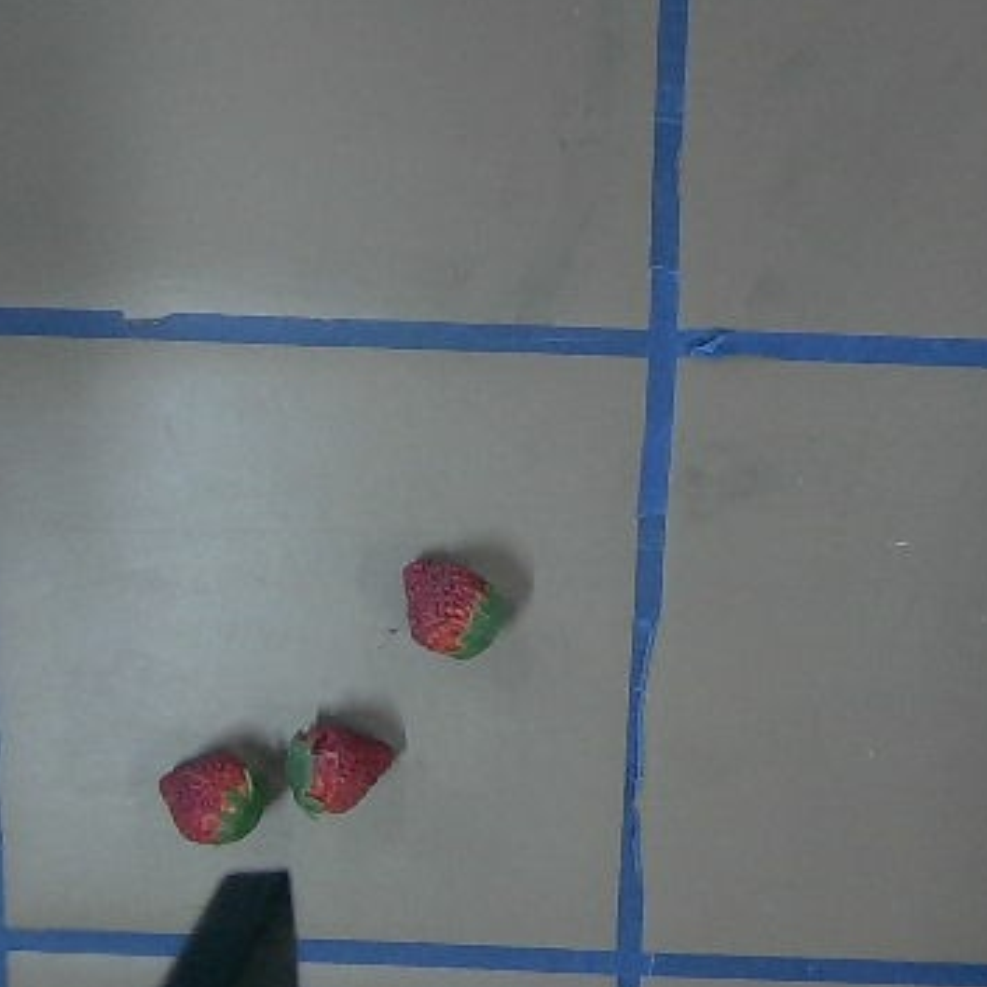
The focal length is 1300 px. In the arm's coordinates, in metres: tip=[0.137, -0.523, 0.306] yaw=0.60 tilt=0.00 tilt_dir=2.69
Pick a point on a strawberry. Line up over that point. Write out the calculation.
Strawberry: at (451, 605)
Where the gripper would land: (627, 503)
Offset right in the image: about -0.061 m
Offset up in the image: about -0.029 m
Image right, in the arm's axes = (cos(yaw), sin(yaw)) = (cos(0.60), sin(0.60)) = (0.825, 0.565)
Image up, in the arm's axes = (-sin(yaw), cos(yaw)) = (-0.565, 0.825)
Move = offset right * image right + offset up * image up = -0.061 * (0.825, 0.565) + (-0.029) * (-0.565, 0.825) = (-0.034, -0.058) m
Goal = tip + move = (0.137, -0.523) + (-0.034, -0.058) = (0.103, -0.581) m
Length of the move = sqrt((-0.034)^2 + (-0.058)^2) = 0.067 m
Already lined up (within 0.02 m)? 0.067 >= 0.02, so no
